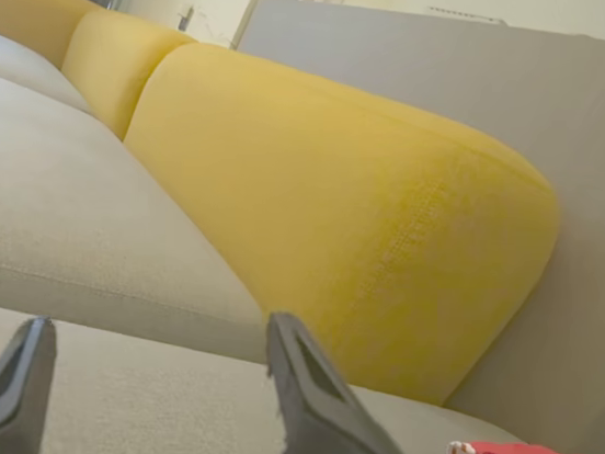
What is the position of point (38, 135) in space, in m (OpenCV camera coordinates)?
(-0.490, -0.181, 0.953)

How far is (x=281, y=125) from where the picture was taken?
981 mm

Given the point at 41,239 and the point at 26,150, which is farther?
the point at 26,150

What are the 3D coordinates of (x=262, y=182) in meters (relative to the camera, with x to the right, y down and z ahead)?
(-0.071, -0.077, 0.961)

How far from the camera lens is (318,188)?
2.795ft

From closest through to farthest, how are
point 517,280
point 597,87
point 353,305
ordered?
point 353,305 → point 517,280 → point 597,87

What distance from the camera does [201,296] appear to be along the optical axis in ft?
2.27

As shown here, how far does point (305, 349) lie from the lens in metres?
0.10

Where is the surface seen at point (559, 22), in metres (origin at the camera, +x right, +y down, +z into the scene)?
(0.532, -0.431, 1.355)

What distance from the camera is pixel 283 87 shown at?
106.2 cm

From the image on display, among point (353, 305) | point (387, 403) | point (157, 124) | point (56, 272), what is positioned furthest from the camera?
point (157, 124)

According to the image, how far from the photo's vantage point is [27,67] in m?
1.80

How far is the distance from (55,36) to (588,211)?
239.8 centimetres

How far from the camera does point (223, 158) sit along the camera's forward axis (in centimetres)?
108.6

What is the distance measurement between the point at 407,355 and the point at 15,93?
41.72 inches

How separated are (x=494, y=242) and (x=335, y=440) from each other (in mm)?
756

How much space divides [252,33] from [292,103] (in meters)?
0.97

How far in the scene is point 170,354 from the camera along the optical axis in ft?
1.46

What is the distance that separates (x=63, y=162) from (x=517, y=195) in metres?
0.67

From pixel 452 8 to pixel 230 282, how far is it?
1141mm

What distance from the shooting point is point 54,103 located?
1361 mm

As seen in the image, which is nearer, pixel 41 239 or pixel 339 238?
pixel 41 239

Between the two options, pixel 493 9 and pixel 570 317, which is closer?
pixel 570 317
